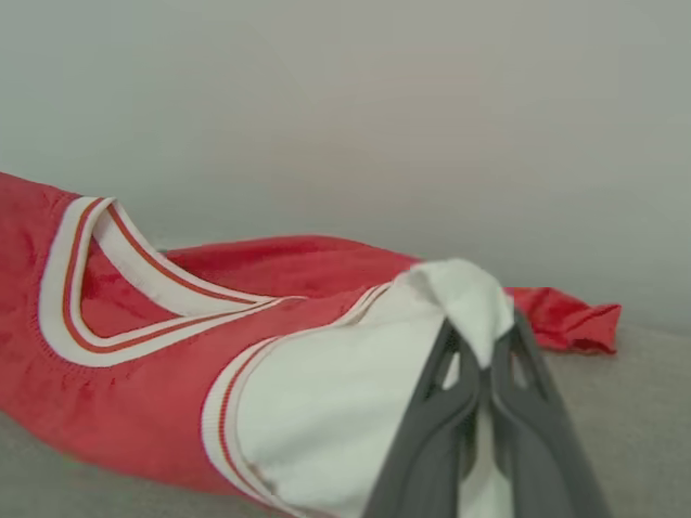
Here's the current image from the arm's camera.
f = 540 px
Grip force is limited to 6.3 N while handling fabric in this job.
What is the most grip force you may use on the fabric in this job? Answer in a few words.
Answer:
At most 6.3 N
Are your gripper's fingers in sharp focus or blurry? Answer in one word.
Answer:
Blurry
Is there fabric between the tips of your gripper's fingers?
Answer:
Yes, a fold of white fabric is between your fingertips.
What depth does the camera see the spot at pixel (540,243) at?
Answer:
43.3 cm
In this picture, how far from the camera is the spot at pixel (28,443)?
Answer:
29.5 cm
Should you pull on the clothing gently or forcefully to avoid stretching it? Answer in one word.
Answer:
Gently
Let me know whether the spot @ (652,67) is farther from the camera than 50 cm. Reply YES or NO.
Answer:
NO
